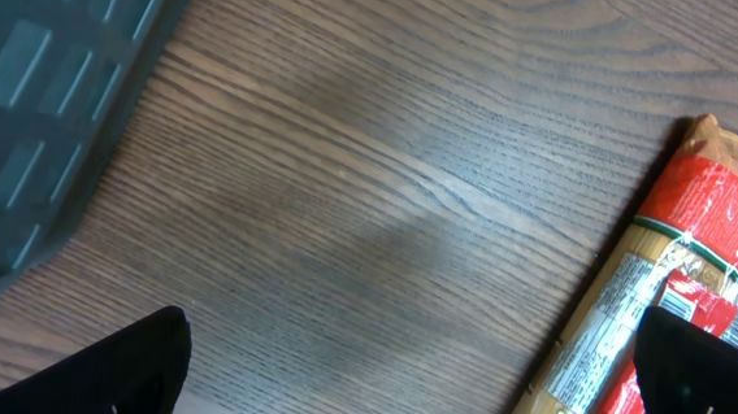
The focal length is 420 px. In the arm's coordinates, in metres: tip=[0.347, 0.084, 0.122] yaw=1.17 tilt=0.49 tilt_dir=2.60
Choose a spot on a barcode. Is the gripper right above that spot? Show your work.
Barcode: at (673, 299)
Spot straight below the gripper: (385, 250)
Offset right in the picture ~ 0.138 m
Offset up in the picture ~ -0.020 m
Picture right, in the arm's axes = (cos(yaw), sin(yaw)) = (cos(1.17), sin(1.17)) = (0.390, 0.921)
Picture up, in the arm's axes = (-sin(yaw), cos(yaw)) = (-0.921, 0.390)
Move = offset right * picture right + offset up * picture up = 0.138 * (0.390, 0.921) + (-0.020) * (-0.921, 0.390) = (0.072, 0.119) m
Goal = tip + move = (0.347, 0.084) + (0.072, 0.119) = (0.419, 0.203) m
Length of the move = sqrt(0.072**2 + 0.119**2) = 0.139 m
Lined up (within 0.02 m)? 0.139 >= 0.02, so no
